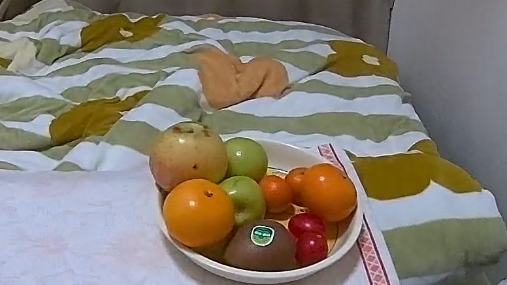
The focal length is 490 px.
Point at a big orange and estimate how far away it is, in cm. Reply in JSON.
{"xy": [197, 208], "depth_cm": 40.0}
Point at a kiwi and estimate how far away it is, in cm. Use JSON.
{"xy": [259, 247], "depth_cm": 40.1}
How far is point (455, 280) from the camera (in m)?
0.648
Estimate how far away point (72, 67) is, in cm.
113.6
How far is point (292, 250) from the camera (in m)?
0.412
